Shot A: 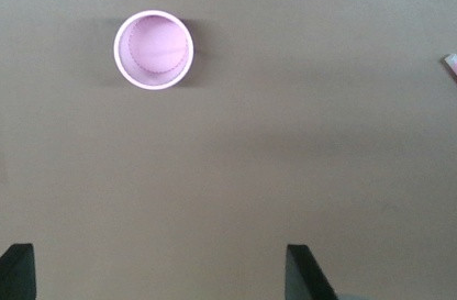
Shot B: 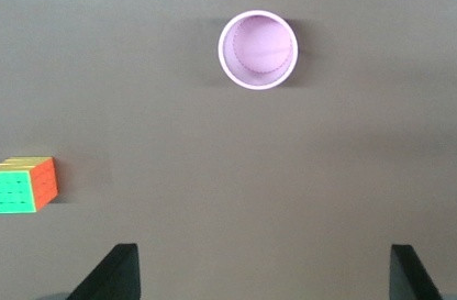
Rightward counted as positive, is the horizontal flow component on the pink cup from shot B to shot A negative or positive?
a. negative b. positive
a.
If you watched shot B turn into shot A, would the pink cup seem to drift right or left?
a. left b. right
a.
